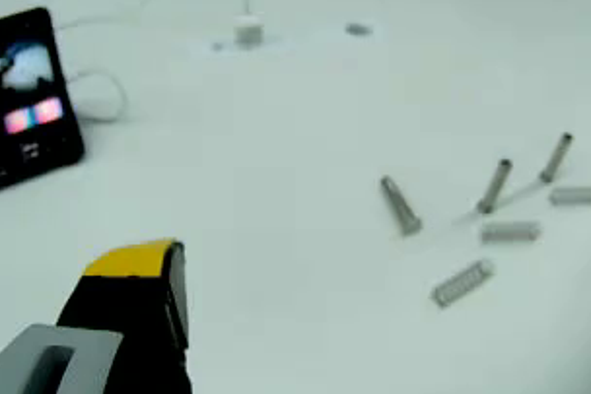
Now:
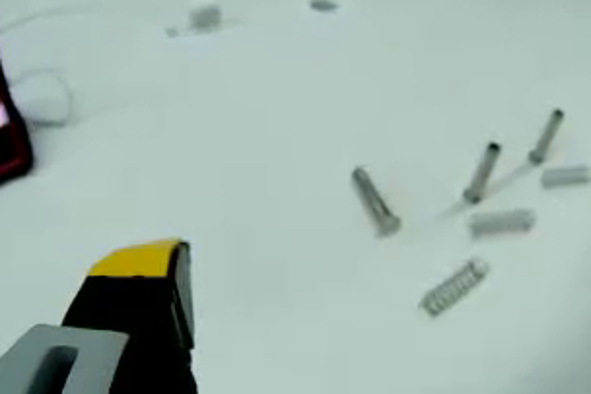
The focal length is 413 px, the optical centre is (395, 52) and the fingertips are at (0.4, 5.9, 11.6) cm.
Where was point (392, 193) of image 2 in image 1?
[414, 198]
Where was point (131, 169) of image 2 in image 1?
[176, 166]
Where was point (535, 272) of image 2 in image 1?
[540, 279]
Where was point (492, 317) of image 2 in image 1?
[498, 316]
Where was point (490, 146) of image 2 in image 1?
[503, 162]
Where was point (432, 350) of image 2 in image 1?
[440, 345]
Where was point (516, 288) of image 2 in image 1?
[521, 291]
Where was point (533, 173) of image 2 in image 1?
[542, 191]
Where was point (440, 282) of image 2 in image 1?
[449, 277]
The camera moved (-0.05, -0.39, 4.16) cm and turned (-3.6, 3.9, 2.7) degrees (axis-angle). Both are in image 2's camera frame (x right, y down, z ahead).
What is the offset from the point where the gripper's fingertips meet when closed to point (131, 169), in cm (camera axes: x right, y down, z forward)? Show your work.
Same point in image 1: (176, 166)
Lens distortion: too large to triangulate
Depth by eye ≈ 27.0 cm
Right of the camera ≈ -21.0 cm
Down from the camera ≈ 9.4 cm
From the fingertips = (right, down, depth) − fingertips = (-21.0, 9.4, 27.0) − (0.4, 5.9, 11.6) = (-21.4, 3.5, 15.4) cm
If I closed now, would that point be between the fingertips? no
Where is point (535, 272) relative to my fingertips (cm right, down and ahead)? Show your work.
Same point in image 1: (540, 279)
Lens distortion: large, but it has little effect on this depth
Corrected for the turn = (540, 279) rotated by (3.6, -3.9, -2.7) degrees = (515, 236)
Disparity in y = 236 − 272 = -36 px
Pixels from centre = 236 − 52 = 184 px
Depth = (focal length × move down − pixels from centre × move ahead) ÷ disparity = (413 × (-0.39) − 184 × 4.16) ÷ (-36) = (-161.07 − 765.44) ÷ (-36) = -926.51 ÷ (-36) = 25.7 cm
Right of the camera ≈ 10.2 cm
Down from the camera ≈ 16.1 cm
From the fingertips = (right, down, depth) − fingertips = (10.2, 16.1, 25.7) − (0.4, 5.9, 11.6) = (9.8, 10.2, 14.1) cm
If I closed now, would that point be between the fingertips? no
